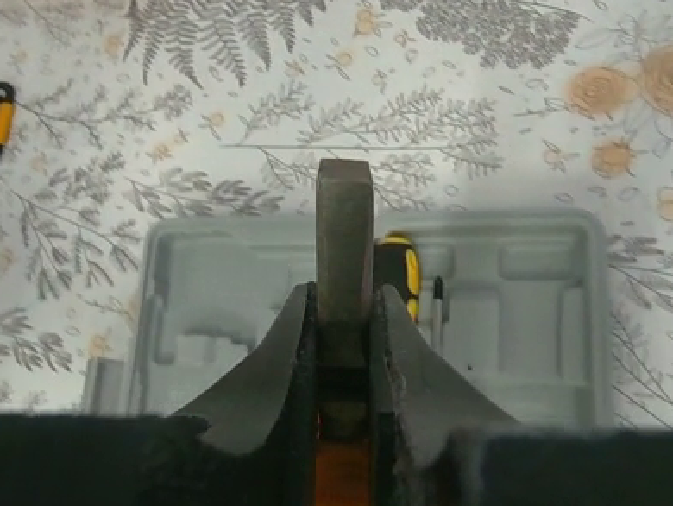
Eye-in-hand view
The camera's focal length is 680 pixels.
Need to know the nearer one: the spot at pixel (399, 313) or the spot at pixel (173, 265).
the spot at pixel (399, 313)
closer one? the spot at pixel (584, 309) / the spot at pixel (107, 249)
the spot at pixel (584, 309)
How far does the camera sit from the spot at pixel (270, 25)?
423 millimeters
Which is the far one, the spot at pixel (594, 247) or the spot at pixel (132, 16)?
the spot at pixel (132, 16)
